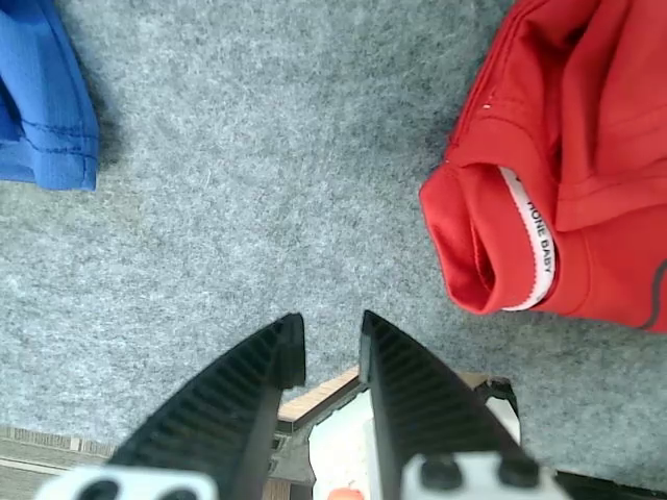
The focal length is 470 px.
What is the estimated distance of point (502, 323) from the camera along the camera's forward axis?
18.2 centimetres

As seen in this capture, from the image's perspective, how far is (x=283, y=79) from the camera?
126mm

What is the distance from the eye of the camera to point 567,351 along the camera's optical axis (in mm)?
194

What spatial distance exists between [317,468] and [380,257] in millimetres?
99

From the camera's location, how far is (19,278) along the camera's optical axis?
15.2 centimetres

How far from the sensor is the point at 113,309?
0.162 m

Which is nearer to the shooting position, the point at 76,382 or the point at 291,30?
the point at 291,30

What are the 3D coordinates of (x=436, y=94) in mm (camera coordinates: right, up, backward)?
(31, 42, -133)

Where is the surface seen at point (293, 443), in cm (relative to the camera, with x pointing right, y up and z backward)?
(-1.4, -8.8, -21.2)

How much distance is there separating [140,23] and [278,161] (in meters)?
0.049

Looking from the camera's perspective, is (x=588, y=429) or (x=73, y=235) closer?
(x=73, y=235)

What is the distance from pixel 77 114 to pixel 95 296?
67mm

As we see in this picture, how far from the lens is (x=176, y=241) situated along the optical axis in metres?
0.149

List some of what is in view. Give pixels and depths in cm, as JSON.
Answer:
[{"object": "blue shirt", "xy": [42, 94], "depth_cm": 10.9}]

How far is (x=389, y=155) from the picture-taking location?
0.463 ft

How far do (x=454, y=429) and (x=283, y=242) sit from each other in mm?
86

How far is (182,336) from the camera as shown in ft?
0.559
